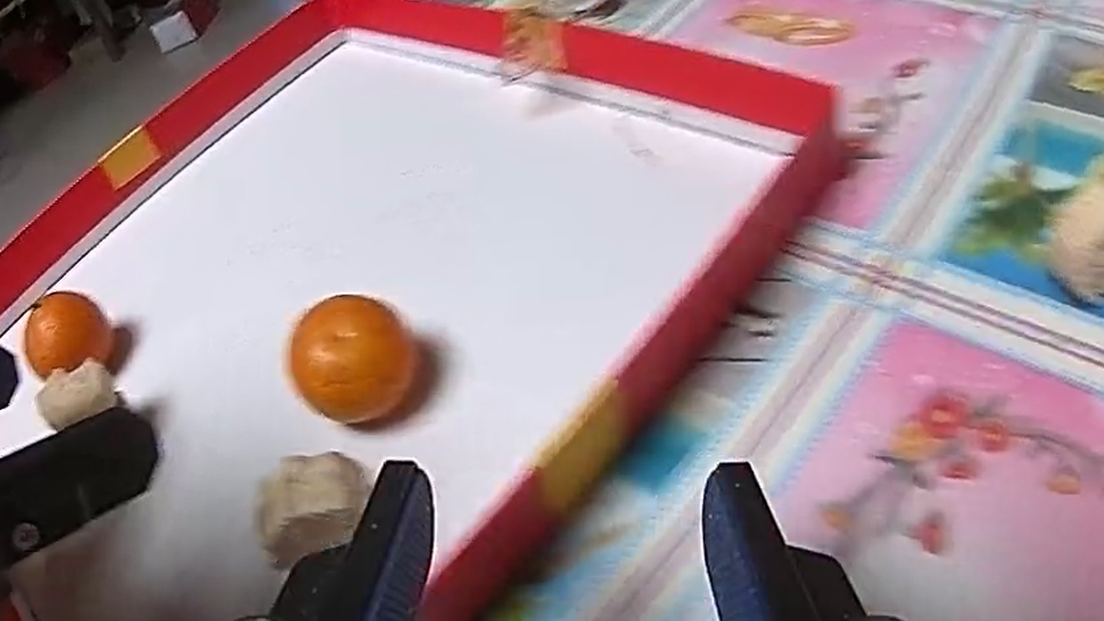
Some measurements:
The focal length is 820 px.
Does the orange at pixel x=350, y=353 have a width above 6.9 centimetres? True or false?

False

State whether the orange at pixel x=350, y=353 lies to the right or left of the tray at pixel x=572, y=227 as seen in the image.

Left

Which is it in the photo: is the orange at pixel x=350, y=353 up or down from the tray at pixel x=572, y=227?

Down

